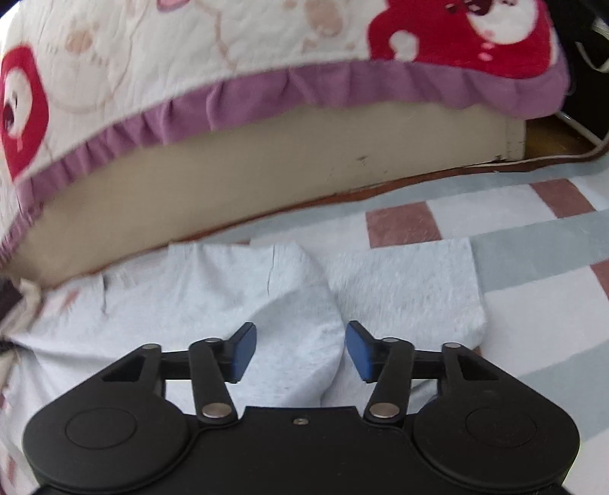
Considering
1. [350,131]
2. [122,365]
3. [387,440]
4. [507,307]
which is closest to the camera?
[387,440]

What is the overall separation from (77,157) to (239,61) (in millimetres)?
268

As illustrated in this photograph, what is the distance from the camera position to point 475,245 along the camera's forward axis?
0.216 m

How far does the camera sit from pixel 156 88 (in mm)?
223

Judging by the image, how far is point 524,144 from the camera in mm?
267

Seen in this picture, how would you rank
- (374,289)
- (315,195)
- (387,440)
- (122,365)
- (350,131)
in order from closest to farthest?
(387,440)
(122,365)
(374,289)
(350,131)
(315,195)

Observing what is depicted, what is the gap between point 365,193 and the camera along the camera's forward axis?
31.7cm

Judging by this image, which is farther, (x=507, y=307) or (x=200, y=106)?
(x=200, y=106)

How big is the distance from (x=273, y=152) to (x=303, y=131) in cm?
4.3

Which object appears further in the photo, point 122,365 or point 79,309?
point 79,309

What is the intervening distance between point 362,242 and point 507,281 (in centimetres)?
13.9

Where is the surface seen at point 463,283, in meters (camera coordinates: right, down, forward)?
(0.125, 0.013, 0.196)

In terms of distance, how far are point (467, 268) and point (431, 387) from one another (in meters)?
0.109

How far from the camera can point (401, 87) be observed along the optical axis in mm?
227

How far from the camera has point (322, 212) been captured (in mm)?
319

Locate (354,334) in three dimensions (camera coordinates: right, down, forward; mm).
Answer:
(22, 29, 116)

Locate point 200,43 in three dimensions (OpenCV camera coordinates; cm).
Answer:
(-9.1, -20.2, 19.1)

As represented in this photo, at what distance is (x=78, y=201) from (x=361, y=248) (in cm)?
43.0

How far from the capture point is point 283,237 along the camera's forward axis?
31.1 cm

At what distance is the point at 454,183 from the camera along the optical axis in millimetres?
279

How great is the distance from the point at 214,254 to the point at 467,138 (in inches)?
12.83

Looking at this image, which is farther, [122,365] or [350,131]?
[350,131]

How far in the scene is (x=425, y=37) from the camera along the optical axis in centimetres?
18.8
